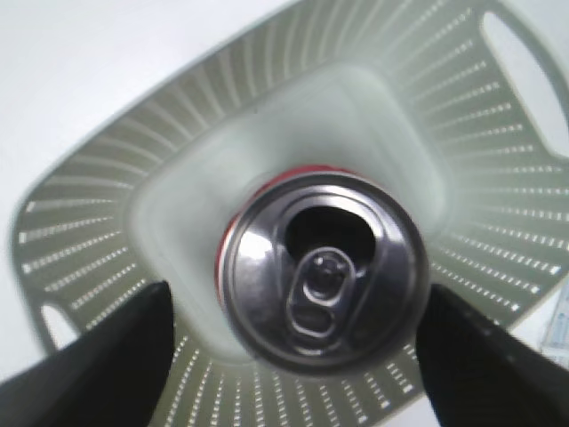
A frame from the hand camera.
the surface at x=374, y=406 distance to camera ... 18.3 cm
nearer to lens (the surface at x=21, y=136 / the surface at x=482, y=355) ... the surface at x=482, y=355
closest between the surface at x=60, y=211 and the surface at x=495, y=158 ... the surface at x=60, y=211
